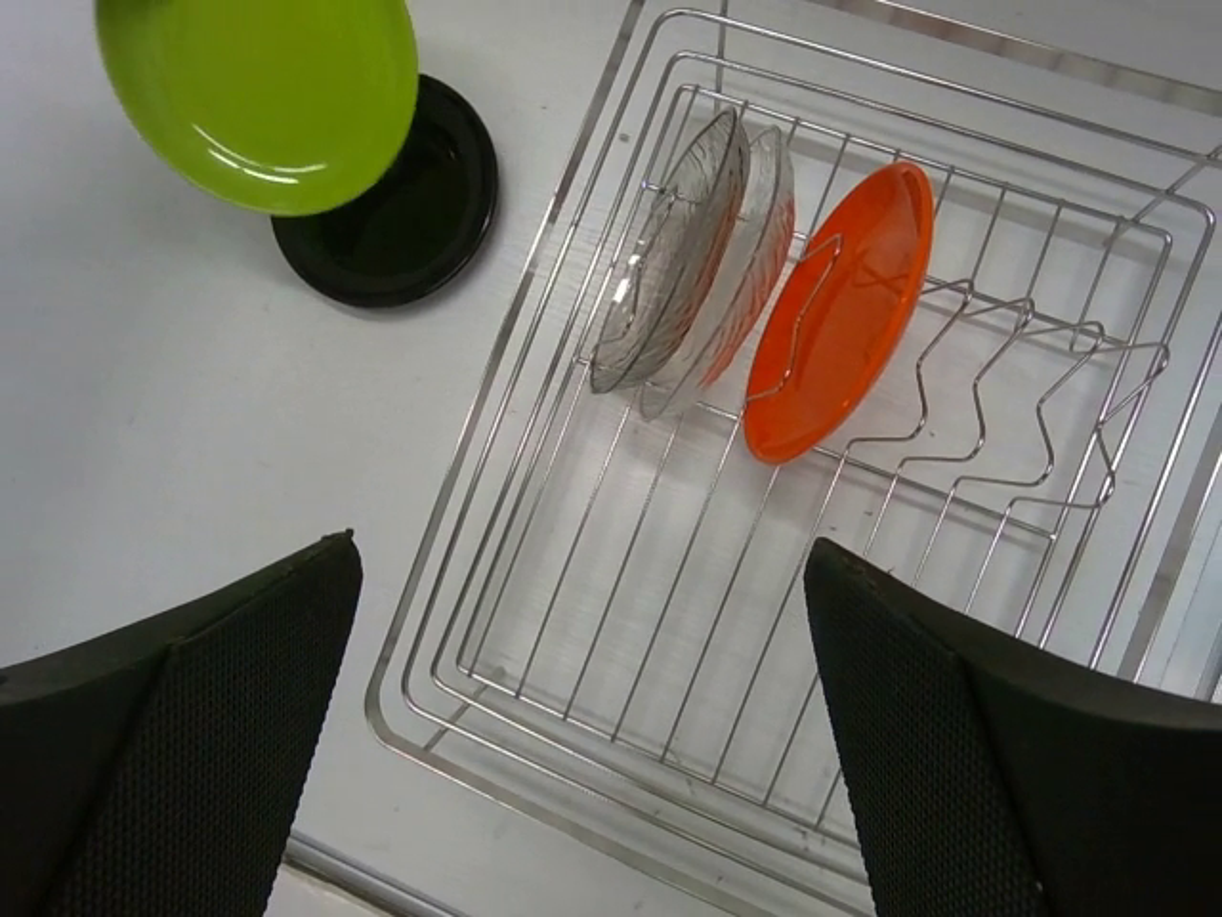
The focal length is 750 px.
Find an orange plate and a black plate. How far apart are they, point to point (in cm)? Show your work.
Orange plate: at (833, 333), depth ≈ 35.0 cm
Black plate: at (384, 249), depth ≈ 47.1 cm
Gap in the image plane ≈ 25.8 cm
Depth gap = 47.1 - 35.0 = 12.1 cm
Total distance = √(gap in the image plane² + depth gap²) = √(25.8² + 12.1²) = 28.5 cm
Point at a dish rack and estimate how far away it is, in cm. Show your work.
Location: (596, 660)
Opposite edges: (502, 327), (1175, 578)
Size in pixels = √((1175 - 502)² + (578 - 327)²) = 718 px
Physical size ≈ 40.9 cm
Distance from the camera = focal length × physical size / size in pixels = 750 × 40.9 / 718 = 42.7 cm
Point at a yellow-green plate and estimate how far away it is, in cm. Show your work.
Location: (277, 104)
Opposite edges: (125, 107), (413, 107)
Size in pixels = 413 - 125 = 288 px
Physical size ≈ 14.6 cm
Distance from the camera = focal length × physical size / size in pixels = 750 × 14.6 / 288 = 38.0 cm
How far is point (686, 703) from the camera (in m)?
0.441
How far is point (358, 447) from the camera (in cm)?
47.7
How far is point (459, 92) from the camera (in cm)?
47.3
